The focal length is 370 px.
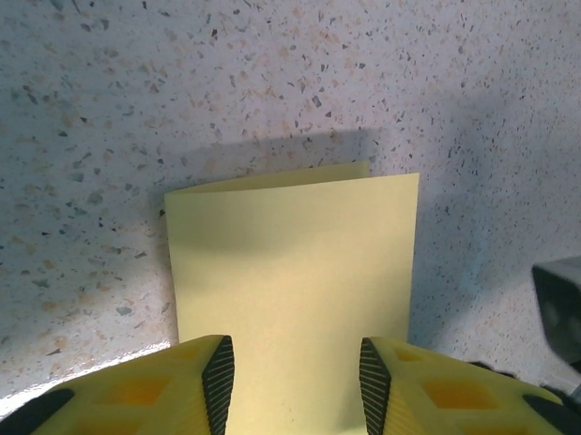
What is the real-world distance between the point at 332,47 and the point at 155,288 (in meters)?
0.107

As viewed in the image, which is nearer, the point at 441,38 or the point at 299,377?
the point at 299,377

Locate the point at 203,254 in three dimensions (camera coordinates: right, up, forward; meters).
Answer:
(-0.028, -0.012, 0.117)

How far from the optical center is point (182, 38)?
106 millimetres

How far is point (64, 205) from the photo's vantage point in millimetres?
96

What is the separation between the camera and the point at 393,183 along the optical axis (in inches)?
5.32

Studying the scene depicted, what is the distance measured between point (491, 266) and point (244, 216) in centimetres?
21.2

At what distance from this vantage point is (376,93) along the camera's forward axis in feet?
0.515

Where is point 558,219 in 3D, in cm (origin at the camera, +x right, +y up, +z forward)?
(23.9, -0.2, 32.2)

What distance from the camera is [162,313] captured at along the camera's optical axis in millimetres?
118

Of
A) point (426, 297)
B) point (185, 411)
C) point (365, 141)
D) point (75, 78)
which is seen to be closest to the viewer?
point (185, 411)

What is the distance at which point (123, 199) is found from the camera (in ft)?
0.342

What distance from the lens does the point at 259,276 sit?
12.9cm

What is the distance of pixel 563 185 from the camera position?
314 millimetres

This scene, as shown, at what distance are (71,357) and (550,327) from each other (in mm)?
191

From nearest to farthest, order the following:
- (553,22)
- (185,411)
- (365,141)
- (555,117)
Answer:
(185,411)
(365,141)
(553,22)
(555,117)

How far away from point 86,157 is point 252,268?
0.061 m

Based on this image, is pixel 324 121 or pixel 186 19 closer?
pixel 186 19

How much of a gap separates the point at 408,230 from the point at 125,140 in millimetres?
104

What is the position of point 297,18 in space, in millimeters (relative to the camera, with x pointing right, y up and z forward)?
(2, 70, 127)

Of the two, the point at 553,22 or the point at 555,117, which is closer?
the point at 553,22

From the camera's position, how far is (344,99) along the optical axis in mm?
147

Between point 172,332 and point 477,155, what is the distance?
0.638 ft
